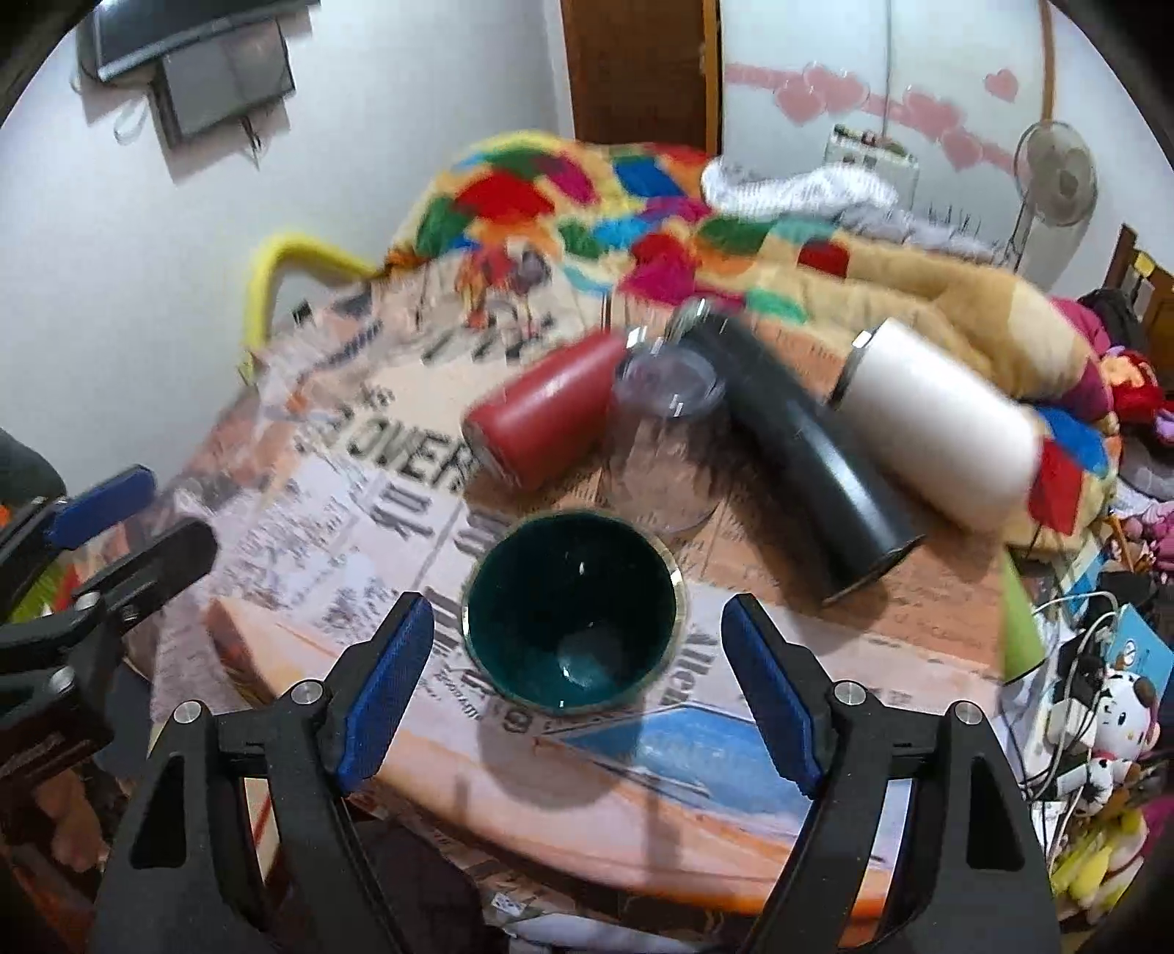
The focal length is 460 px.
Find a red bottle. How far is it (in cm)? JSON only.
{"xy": [540, 425], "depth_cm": 24.4}
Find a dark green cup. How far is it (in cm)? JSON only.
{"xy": [560, 571], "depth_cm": 18.1}
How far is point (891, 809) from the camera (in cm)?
14.0
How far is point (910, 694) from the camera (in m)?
0.173
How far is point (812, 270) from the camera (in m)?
0.570
